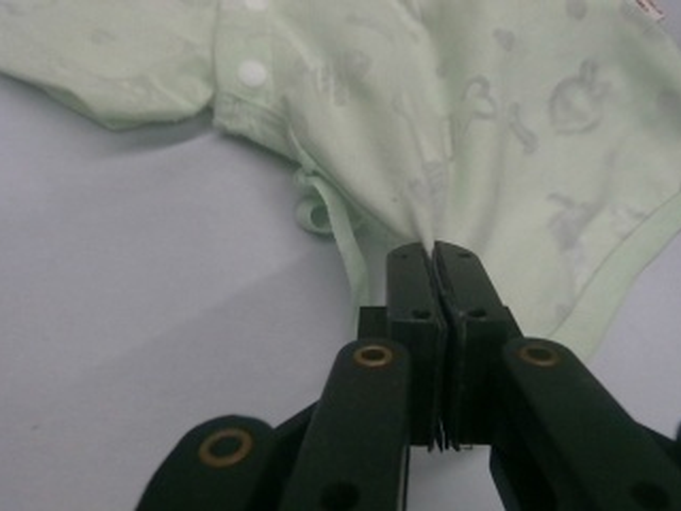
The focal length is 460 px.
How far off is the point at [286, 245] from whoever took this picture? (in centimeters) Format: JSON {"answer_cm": 13.7}
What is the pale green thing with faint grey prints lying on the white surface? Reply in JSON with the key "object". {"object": "piece of clothing"}
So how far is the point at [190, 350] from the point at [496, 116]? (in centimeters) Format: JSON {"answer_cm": 12.5}
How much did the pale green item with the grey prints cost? Can't tell from the photo
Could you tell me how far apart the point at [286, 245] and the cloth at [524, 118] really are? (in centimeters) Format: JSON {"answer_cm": 10.1}
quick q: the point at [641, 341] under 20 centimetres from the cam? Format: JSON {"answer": true}
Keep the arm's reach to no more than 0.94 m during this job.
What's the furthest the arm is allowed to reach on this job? 0.94 m
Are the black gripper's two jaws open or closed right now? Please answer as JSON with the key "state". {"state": "closed"}
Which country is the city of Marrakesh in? Marrakesh is in Morocco.
